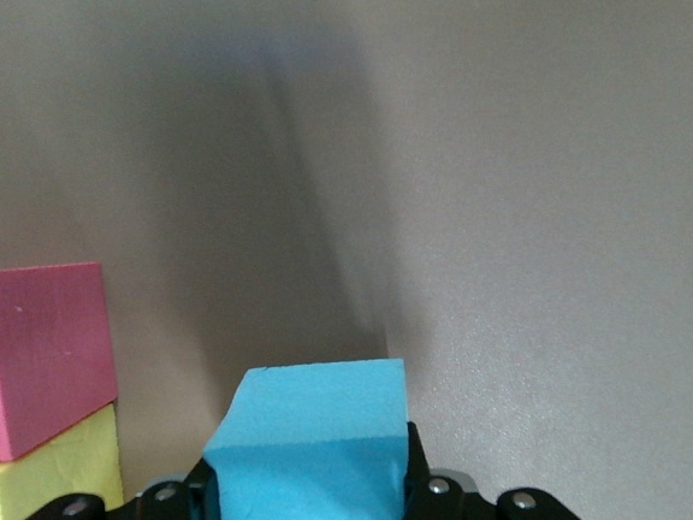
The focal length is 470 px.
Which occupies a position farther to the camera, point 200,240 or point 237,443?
point 200,240

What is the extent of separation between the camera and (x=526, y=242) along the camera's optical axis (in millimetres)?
186

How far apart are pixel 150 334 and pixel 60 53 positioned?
0.407 ft

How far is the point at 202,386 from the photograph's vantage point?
0.650ft

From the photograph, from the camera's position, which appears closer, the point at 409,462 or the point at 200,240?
the point at 409,462

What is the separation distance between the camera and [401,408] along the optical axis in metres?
0.136

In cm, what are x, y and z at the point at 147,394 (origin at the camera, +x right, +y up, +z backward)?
(-8.6, -5.8, -20.0)

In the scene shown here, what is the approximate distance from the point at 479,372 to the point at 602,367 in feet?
0.162

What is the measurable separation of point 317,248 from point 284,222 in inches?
0.68

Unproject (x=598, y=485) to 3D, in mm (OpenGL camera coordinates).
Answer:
(104, -93, -187)

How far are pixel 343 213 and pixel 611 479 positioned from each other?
0.511 ft

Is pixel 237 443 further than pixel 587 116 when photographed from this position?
No

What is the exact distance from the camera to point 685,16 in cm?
17.9

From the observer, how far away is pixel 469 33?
185 millimetres

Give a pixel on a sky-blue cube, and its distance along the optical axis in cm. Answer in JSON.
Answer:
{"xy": [312, 447], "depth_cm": 12.2}

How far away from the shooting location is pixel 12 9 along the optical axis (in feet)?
0.650

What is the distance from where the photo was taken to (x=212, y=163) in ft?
0.637

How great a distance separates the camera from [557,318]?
0.610 feet
